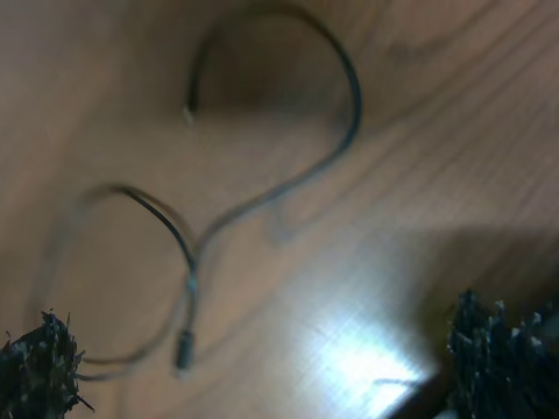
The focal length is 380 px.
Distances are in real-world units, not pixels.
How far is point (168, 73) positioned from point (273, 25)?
0.100 meters

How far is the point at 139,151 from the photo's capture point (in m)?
0.334

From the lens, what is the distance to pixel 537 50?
0.281m

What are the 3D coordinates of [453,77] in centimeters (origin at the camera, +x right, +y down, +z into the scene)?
(12.9, -9.9, 29.1)

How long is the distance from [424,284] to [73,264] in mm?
312

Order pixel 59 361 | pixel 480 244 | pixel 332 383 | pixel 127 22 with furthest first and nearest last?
pixel 127 22
pixel 332 383
pixel 480 244
pixel 59 361

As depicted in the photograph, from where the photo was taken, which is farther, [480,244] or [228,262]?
[228,262]

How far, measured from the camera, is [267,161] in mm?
315

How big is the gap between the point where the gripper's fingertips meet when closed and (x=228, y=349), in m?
0.248

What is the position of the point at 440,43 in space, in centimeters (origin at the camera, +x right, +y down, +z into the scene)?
(12.0, -12.5, 29.1)

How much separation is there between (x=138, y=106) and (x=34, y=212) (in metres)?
0.151

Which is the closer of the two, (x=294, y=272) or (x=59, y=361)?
(x=59, y=361)

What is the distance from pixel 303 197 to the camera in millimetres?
311

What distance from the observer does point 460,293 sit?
294 millimetres

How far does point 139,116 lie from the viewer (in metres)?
0.333

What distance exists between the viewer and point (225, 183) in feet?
1.054

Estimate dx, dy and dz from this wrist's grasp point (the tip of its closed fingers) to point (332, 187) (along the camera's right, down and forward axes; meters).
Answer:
(0.049, -0.052, 0.212)

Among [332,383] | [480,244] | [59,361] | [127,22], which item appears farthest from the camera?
[127,22]

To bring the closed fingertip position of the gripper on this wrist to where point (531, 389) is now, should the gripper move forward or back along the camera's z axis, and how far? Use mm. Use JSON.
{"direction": "back", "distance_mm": 19}

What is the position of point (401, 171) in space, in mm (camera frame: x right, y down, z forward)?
(93, -29, 298)

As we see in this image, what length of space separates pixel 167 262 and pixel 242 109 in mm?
149

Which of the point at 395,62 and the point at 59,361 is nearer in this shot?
the point at 59,361

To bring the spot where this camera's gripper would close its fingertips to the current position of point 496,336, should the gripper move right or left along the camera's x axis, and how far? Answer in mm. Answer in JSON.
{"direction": "right", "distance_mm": 53}

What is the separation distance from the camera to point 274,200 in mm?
315

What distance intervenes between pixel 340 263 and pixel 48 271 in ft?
0.919

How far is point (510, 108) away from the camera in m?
0.285

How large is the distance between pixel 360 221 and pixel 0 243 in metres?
0.354
